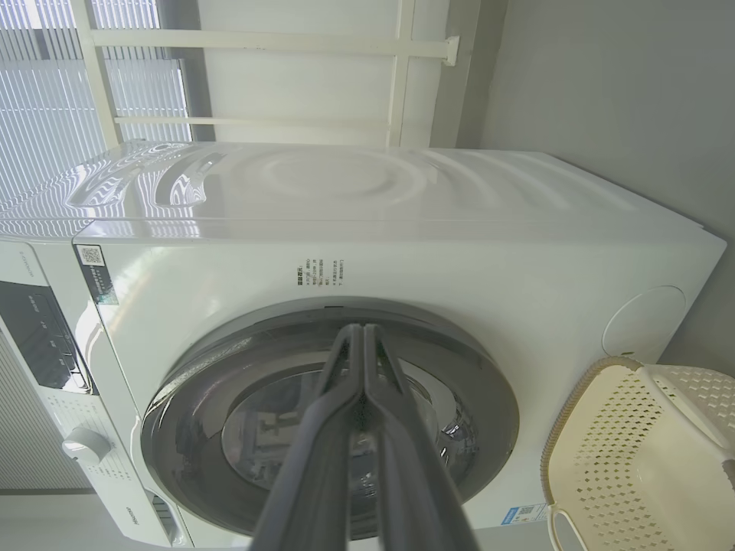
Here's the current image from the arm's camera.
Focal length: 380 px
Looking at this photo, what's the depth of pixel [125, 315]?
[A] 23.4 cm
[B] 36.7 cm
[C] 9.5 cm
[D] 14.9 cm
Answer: B
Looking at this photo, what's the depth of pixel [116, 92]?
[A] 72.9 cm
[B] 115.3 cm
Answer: B
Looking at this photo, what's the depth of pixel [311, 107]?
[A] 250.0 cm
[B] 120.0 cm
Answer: B
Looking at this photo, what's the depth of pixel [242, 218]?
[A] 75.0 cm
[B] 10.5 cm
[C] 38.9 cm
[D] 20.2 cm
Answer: C
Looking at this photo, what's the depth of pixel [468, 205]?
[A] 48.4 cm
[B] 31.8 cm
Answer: A
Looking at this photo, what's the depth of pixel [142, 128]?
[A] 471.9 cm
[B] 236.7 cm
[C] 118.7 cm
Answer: C
